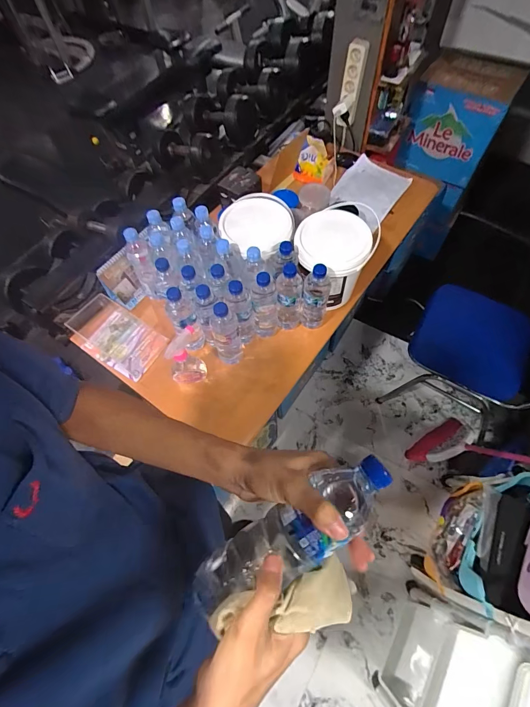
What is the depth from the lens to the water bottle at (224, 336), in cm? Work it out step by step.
Edge pixels: (218, 301), (232, 364)
True size across the line of sight ≈ 16.0 cm
Size in pixels = √((232 - 218)² + (364 - 301)²) = 65 px
Focal length ≈ 350 px
Depth = focal length · true size / size in pixels = 350 · 16.0 / 65 = 86.2 cm
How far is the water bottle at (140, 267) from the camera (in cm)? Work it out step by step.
Edge pixels: (130, 227), (152, 298)
True size across the line of sight ≈ 20.7 cm
Size in pixels = √((152 - 130)² + (298 - 227)²) = 74 px
Depth = focal length · true size / size in pixels = 350 · 20.7 / 74 = 97.9 cm
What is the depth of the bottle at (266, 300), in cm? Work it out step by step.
Edge pixels: (262, 270), (267, 337)
True size across the line of sight ≈ 17.2 cm
Size in pixels = √((267 - 262)² + (337 - 270)²) = 67 px
Depth = focal length · true size / size in pixels = 350 · 17.2 / 67 = 89.9 cm
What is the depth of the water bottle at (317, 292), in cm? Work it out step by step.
Edge pixels: (320, 263), (311, 328)
True size across the line of sight ≈ 17.4 cm
Size in pixels = √((320 - 311)² + (328 - 263)²) = 66 px
Depth = focal length · true size / size in pixels = 350 · 17.4 / 66 = 92.3 cm
